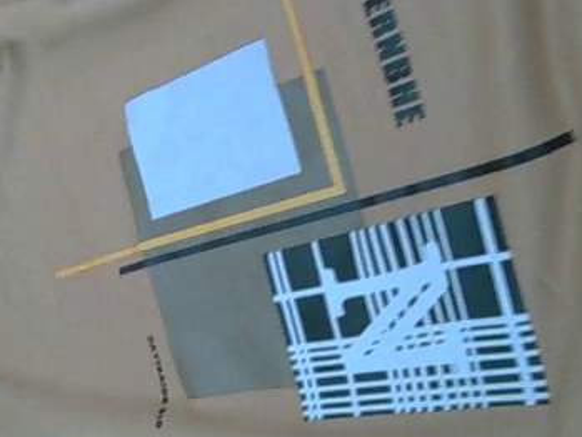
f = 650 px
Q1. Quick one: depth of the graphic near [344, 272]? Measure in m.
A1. 0.197

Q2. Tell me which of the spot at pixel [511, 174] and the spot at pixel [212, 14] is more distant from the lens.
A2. spot at pixel [212, 14]

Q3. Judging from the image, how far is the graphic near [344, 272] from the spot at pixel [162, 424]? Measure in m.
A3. 0.101

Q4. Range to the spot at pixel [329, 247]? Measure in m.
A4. 0.198

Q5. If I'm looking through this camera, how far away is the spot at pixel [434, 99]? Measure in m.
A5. 0.177

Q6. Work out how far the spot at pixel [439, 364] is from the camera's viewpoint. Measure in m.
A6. 0.187

